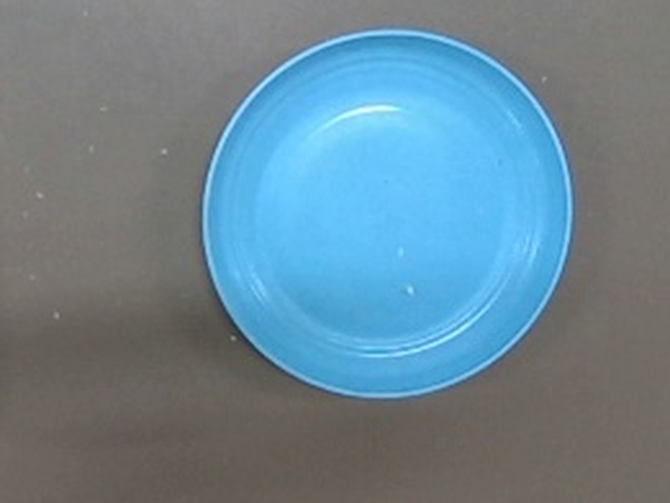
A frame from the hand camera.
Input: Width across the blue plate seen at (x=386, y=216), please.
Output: 198 mm.
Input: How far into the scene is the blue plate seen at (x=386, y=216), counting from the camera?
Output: 550 mm.
